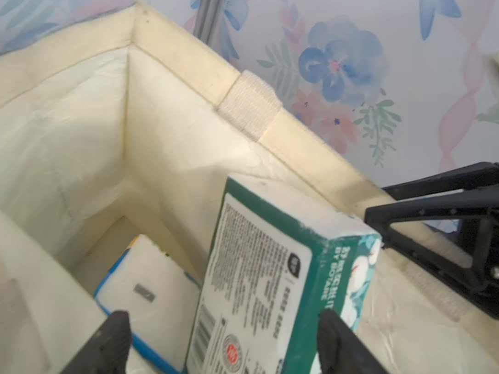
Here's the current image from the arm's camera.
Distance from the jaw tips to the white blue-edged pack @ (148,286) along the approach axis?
11.5 centimeters forward.

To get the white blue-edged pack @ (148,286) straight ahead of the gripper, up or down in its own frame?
Move the gripper down.

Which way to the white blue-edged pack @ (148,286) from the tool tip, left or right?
Left, that's it.

